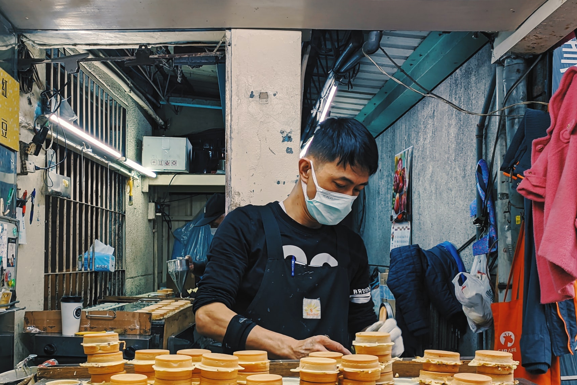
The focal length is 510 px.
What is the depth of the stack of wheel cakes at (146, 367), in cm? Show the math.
Endpoints: (166, 349), (148, 383)
Real size: about 15.7 cm
Size in the image = sqrt((166 - 148)^2 + (383 - 349)^2) = 38 px
Distance from the camera = focal length * real size / size in the image = 510 * 15.7 / 38 = 210.7 cm
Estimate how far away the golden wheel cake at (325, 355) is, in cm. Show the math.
Endpoints: (309, 352), (340, 363)
Real size: about 13.3 cm
Size in the image = sqrt((340 - 309)^2 + (363 - 352)^2) = 33 px
Distance from the camera = focal length * real size / size in the image = 510 * 13.3 / 33 = 205.5 cm
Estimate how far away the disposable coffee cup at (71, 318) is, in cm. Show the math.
Endpoints: (71, 295), (71, 335)
Real size: about 36.4 cm
Size in the image = 335 - 295 = 40 px
Distance from the camera = focal length * real size / size in the image = 510 * 36.4 / 40 = 464.1 cm
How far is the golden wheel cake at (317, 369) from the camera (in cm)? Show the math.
Endpoints: (291, 369), (338, 371)
Real size: about 18.4 cm
Size in the image = sqrt((338 - 291)^2 + (371 - 369)^2) = 47 px
Distance from the camera = focal length * real size / size in the image = 510 * 18.4 / 47 = 199.7 cm
